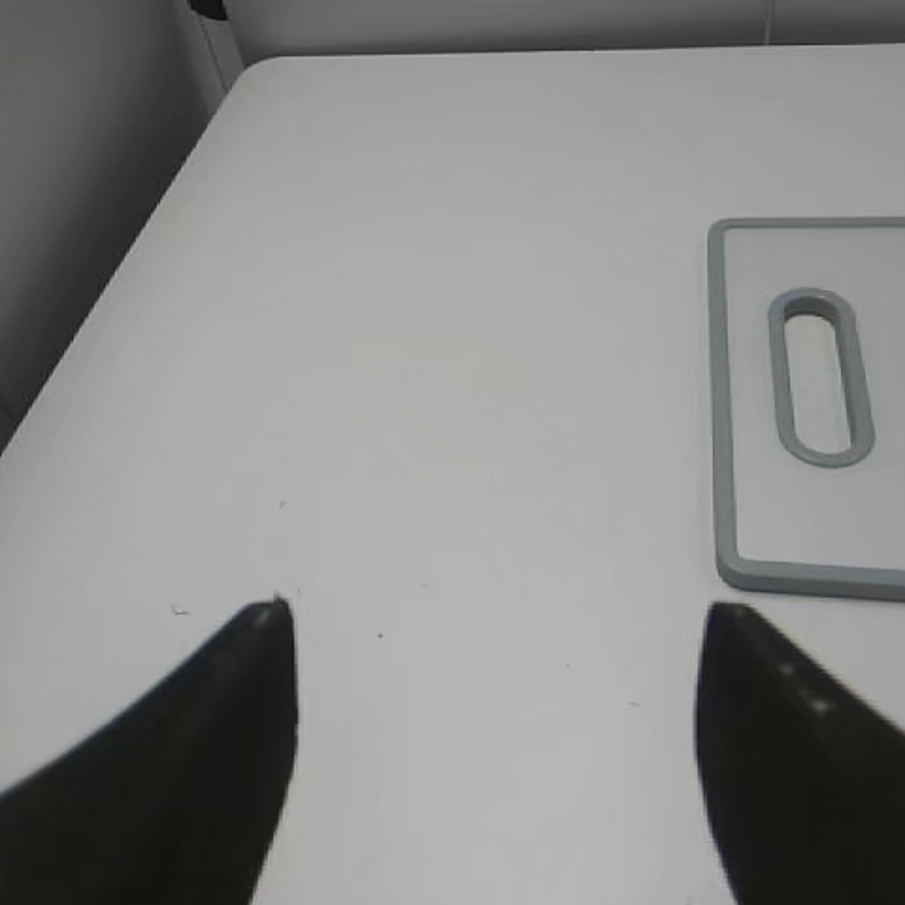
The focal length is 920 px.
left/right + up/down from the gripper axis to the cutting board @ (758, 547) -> Right by 11.2 centimeters, down by 11.0 centimeters
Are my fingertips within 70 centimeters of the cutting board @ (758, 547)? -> Yep
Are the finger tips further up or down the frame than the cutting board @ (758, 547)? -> Down
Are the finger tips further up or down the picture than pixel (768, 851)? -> Up
